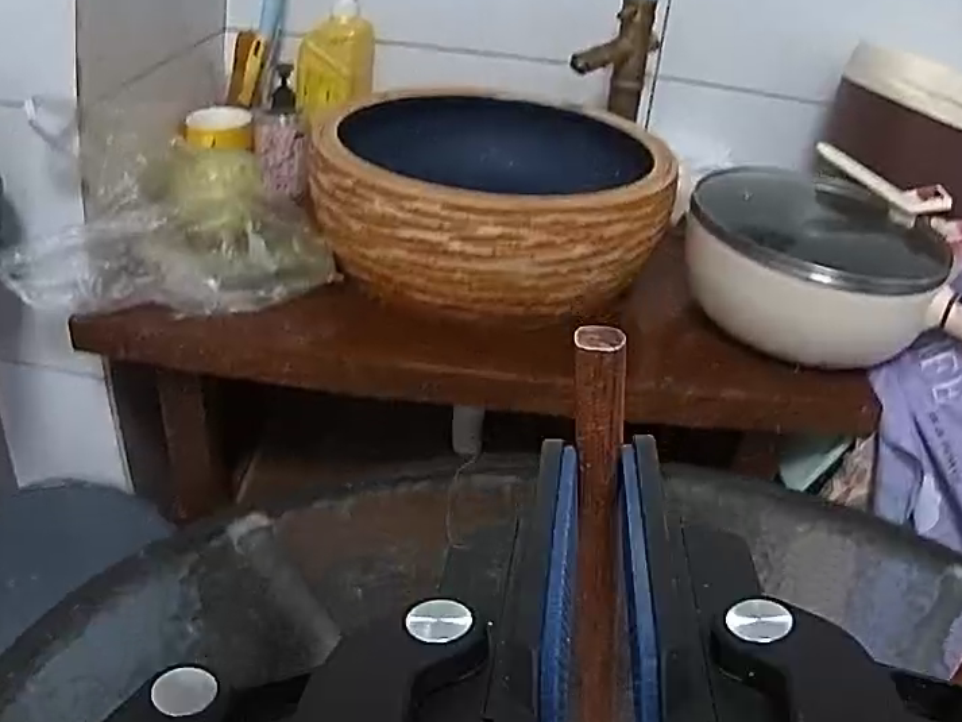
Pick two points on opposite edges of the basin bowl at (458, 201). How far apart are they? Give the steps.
Physical size ~ 34.0 cm
Opposite edges: (311, 181), (662, 231)
Apparent size = sqrt((662 - 311)**2 + (231 - 181)**2) = 355 px
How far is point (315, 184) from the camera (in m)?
0.77
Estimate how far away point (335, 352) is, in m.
0.70
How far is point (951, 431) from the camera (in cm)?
76.5
